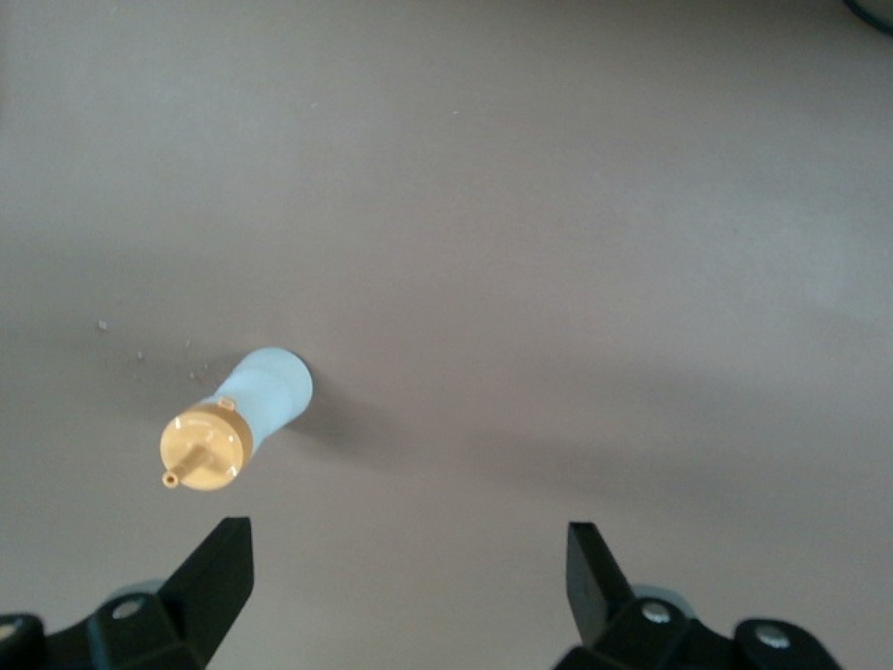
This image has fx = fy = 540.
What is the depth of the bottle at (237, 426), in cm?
36.0
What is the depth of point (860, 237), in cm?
46.6
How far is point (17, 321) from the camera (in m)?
0.485
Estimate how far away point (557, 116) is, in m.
0.448
